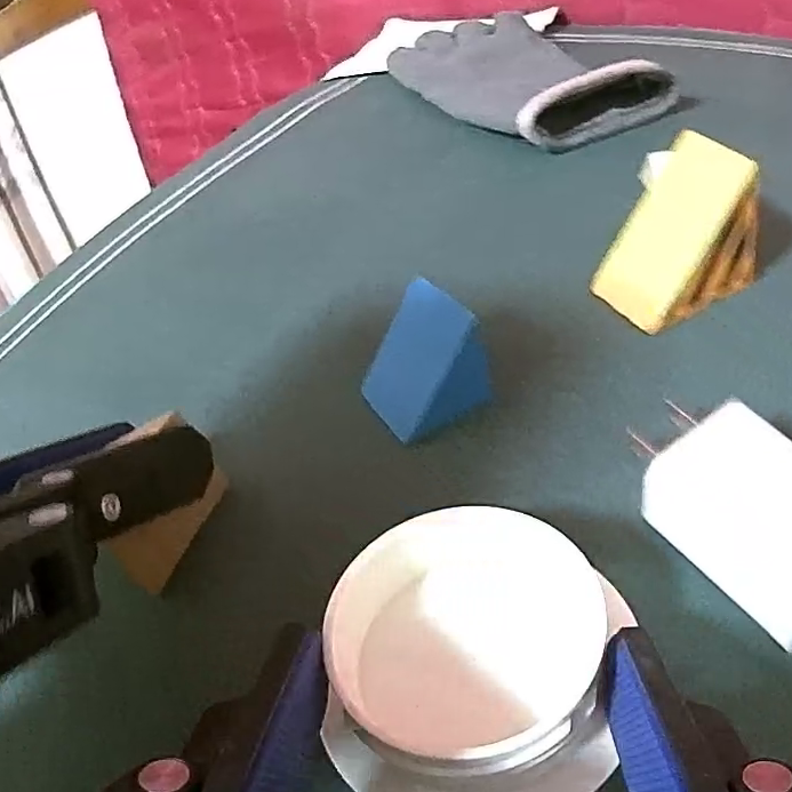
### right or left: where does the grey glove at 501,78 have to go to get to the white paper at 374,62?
Left.

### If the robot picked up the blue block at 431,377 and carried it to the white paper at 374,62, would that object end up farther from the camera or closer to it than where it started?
Farther.

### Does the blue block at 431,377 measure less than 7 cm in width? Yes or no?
Yes.

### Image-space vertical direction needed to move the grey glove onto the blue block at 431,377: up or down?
Down.

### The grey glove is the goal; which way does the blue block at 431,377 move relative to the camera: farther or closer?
Farther.

